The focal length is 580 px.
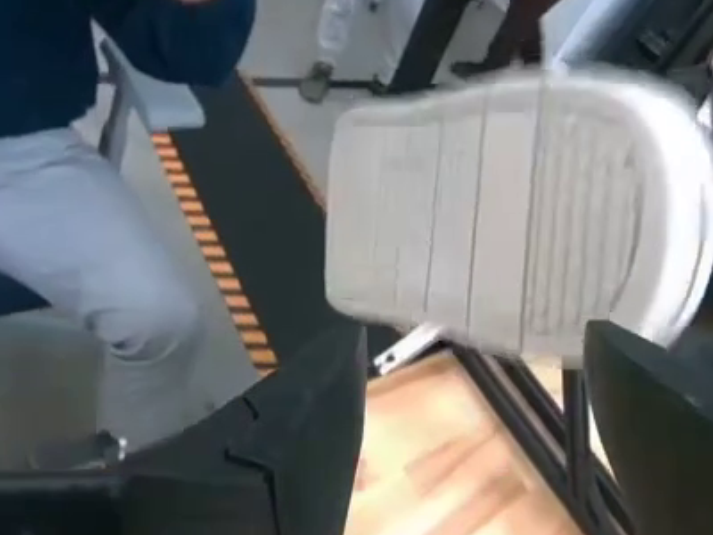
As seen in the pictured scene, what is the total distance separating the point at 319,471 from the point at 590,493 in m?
0.634

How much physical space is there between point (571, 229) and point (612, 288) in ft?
0.064

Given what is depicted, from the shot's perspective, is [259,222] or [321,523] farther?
[259,222]

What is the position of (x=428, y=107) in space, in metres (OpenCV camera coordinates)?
(0.026, -0.056, 0.200)

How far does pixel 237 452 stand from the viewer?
63mm

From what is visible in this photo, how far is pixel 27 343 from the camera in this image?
1.333 meters

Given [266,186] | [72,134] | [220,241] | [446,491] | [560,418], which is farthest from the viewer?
[266,186]

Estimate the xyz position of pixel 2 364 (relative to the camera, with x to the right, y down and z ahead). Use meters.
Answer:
(-0.710, 0.195, 1.288)

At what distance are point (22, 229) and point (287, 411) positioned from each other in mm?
821

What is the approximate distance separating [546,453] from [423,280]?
0.527 meters

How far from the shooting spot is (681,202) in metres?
0.125

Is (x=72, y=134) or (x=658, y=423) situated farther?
(x=72, y=134)

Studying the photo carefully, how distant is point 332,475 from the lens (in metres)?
0.084

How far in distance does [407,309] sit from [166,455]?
6.25 inches

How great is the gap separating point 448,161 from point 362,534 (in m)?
0.441

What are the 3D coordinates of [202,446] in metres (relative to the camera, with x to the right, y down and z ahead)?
(-0.016, 0.019, 0.065)

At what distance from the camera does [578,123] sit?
0.477 feet

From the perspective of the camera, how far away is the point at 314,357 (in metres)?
0.090

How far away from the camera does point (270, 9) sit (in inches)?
121.66

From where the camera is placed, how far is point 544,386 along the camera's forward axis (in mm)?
721

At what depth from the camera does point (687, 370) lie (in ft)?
0.253

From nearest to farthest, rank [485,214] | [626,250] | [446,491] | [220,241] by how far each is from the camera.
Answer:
[626,250] → [485,214] → [446,491] → [220,241]

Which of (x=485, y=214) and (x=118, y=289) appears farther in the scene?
(x=118, y=289)
